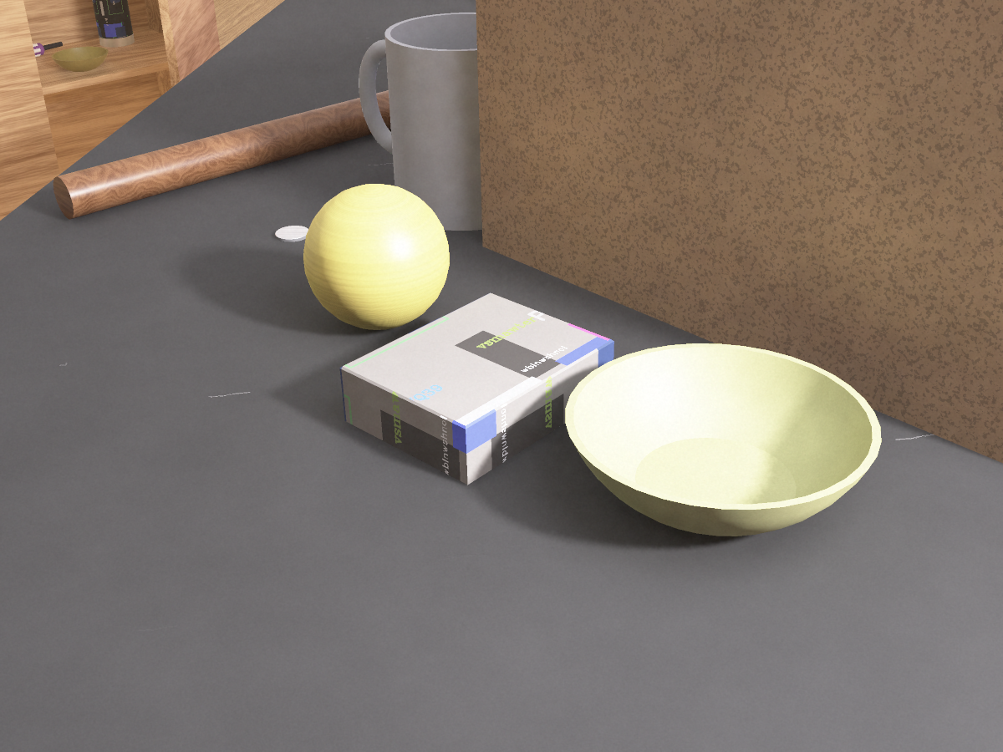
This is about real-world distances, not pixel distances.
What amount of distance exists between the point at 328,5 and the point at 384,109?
389 mm

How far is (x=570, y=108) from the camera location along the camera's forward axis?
0.562 meters

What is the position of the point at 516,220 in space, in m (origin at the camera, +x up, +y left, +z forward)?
(0.080, -0.007, 0.619)

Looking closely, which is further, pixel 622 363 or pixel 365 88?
pixel 365 88

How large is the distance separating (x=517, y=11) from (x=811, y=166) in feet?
0.553

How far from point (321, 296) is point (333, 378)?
4.1 cm

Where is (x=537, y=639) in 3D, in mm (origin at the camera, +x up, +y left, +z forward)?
(-83, -11, 382)

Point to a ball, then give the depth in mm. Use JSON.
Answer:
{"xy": [376, 256], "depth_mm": 524}

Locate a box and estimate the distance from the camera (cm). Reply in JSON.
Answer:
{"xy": [471, 384], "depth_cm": 46.9}

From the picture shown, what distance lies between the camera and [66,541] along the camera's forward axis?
43.0 centimetres

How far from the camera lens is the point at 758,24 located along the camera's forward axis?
1.547 feet

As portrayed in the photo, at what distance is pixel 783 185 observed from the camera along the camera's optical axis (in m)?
0.490

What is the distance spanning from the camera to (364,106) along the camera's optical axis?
713 millimetres

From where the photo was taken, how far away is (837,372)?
1.654 ft

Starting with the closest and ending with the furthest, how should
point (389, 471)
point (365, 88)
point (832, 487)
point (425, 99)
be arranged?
1. point (832, 487)
2. point (389, 471)
3. point (425, 99)
4. point (365, 88)

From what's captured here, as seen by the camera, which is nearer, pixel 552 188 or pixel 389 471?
pixel 389 471

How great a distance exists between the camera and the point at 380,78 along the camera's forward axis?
3.026 ft

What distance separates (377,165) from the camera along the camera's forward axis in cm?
75.9

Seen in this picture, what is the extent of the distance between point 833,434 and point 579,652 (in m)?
0.138
